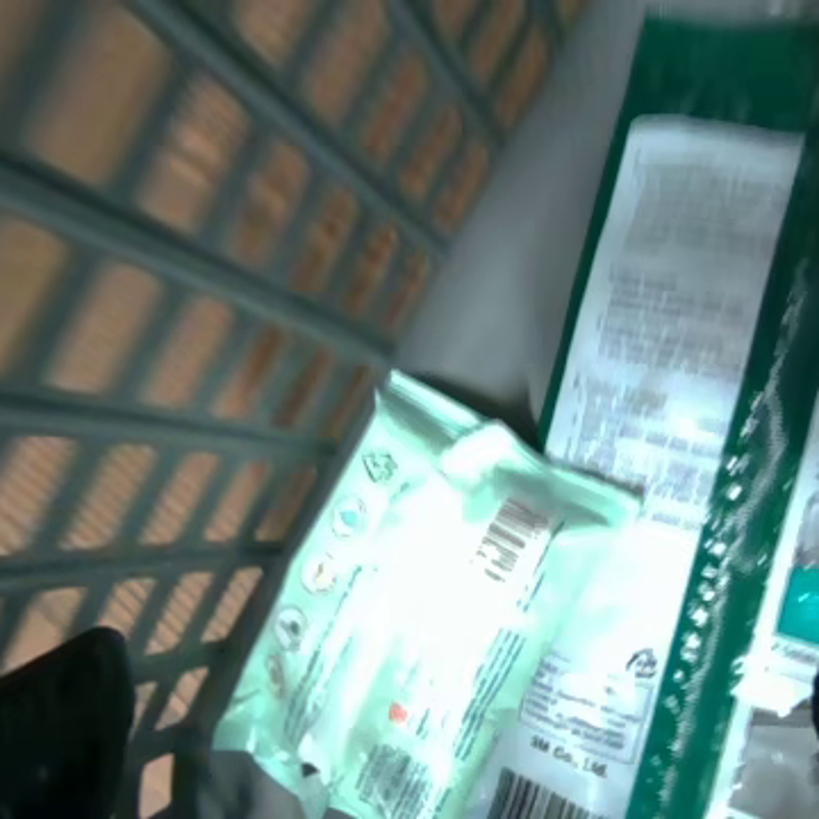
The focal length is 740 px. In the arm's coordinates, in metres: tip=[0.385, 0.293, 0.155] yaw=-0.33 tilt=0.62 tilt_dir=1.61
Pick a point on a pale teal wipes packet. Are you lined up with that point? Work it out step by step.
Pale teal wipes packet: at (465, 531)
Where the gripper would land, going straight down: (567, 577)
Gap right in the image ≈ -0.030 m
Gap up in the image ≈ 0.013 m
Image right, in the arm's axes = (cos(yaw), sin(yaw)) = (cos(-0.33), sin(-0.33)) = (0.946, -0.324)
Image up, in the arm's axes = (-sin(yaw), cos(yaw)) = (0.324, 0.946)
Move = gap right × image right + gap up × image up = -0.030 × (0.946, -0.324) + 0.013 × (0.324, 0.946) = (-0.024, 0.022) m
New position = tip + move = (0.385, 0.293) + (-0.024, 0.022) = (0.361, 0.315) m
Length of the move = √((-0.024)² + 0.022²) = 0.033 m
Lined up (within 0.02 m)? 0.033 ≥ 0.02, so no
